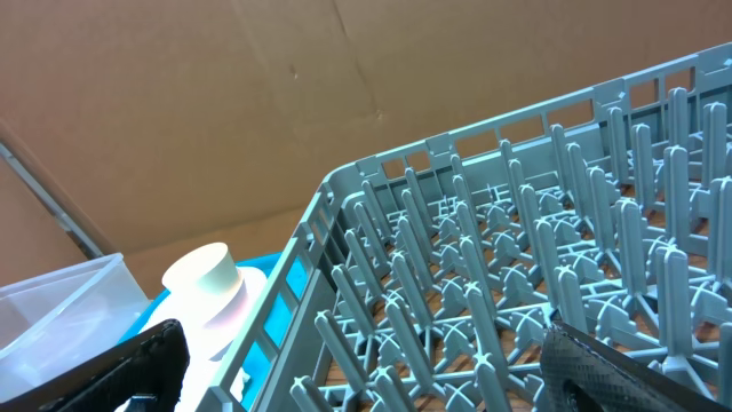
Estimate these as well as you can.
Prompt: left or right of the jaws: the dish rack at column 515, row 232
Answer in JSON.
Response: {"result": "right"}

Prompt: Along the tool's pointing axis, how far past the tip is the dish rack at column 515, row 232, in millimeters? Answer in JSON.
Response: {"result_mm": 259}

